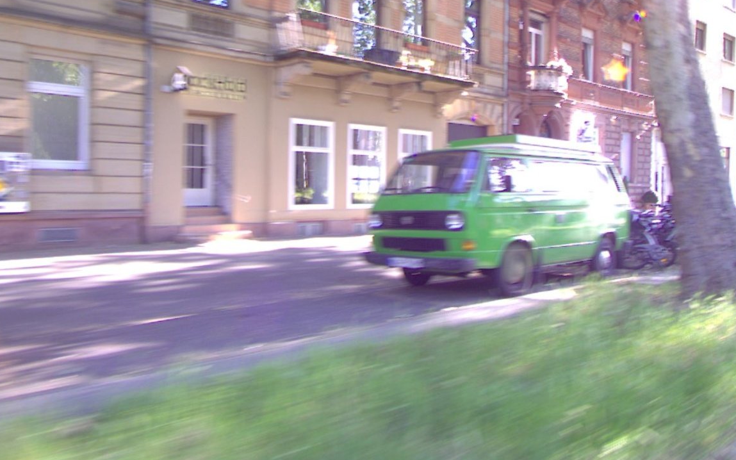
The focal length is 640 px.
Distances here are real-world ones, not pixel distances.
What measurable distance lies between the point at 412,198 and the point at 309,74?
859 cm

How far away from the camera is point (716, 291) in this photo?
6.15m

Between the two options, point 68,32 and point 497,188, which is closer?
point 497,188

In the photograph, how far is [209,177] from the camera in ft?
50.0

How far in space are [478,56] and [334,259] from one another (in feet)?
39.1

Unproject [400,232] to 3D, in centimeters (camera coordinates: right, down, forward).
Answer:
(41, 2, 806)

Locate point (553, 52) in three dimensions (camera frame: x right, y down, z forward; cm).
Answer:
(669, -618, 2287)

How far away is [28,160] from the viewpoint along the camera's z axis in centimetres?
1162

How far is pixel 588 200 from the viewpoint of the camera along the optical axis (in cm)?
930

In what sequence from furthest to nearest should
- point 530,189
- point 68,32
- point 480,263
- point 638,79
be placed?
point 638,79
point 68,32
point 530,189
point 480,263

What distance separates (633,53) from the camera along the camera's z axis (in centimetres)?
2792

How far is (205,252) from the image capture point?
11.9m

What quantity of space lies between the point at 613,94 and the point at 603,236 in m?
18.7

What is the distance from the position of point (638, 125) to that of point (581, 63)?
17.1ft

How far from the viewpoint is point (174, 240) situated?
43.7ft

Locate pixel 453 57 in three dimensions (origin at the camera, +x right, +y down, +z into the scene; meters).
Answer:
(2.64, -5.09, 19.40)

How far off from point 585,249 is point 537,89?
44.8 feet

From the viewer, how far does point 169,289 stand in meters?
8.13

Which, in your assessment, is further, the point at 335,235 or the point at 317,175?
the point at 317,175

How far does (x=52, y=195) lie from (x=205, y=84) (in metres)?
3.99

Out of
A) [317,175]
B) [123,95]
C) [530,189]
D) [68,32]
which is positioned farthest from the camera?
[317,175]

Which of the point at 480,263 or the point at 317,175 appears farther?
the point at 317,175

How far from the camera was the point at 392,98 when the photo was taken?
17528mm
